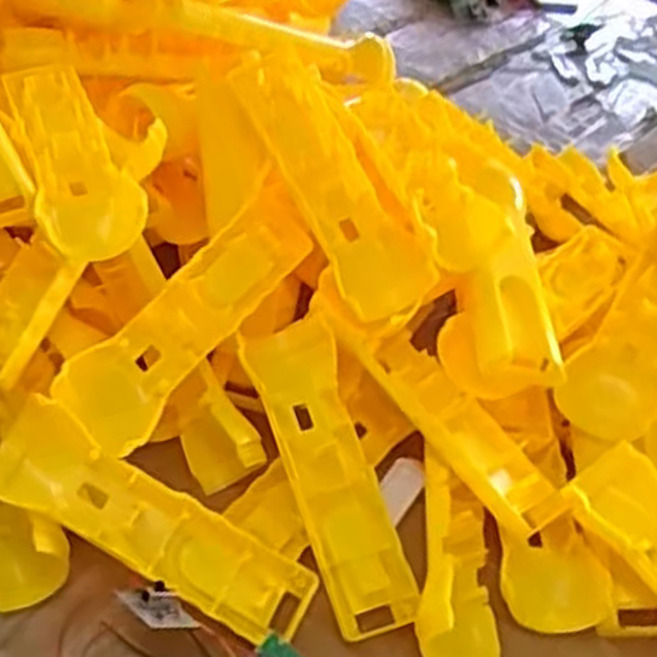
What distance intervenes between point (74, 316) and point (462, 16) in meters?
0.611

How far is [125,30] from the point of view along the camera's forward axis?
58.4 cm

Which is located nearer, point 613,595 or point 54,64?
point 613,595

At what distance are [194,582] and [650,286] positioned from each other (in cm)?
29.8

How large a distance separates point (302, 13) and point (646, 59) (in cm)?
41.2

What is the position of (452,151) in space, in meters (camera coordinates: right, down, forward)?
(0.073, -0.106, 0.584)

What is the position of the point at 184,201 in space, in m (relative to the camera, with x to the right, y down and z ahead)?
(-0.097, -0.086, 0.636)

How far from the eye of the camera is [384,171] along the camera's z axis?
0.557 meters

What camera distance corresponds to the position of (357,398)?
0.547 metres

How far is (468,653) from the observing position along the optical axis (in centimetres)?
45.2

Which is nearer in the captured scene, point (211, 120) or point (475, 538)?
point (475, 538)

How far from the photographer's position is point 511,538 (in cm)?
48.0

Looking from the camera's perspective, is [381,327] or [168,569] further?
[381,327]

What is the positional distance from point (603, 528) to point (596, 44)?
61.6 centimetres

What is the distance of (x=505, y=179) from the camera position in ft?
1.958

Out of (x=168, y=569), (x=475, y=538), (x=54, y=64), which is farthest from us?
(x=54, y=64)

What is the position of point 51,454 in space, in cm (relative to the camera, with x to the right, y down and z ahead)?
(-13.1, 6.0, 44.0)

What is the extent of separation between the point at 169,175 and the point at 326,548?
0.275m

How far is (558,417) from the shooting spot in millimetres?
556

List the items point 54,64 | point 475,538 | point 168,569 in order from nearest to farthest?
point 168,569, point 475,538, point 54,64

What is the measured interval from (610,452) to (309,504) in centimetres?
15.4

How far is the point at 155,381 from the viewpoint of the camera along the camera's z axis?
466 mm

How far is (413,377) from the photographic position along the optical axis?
50.1cm
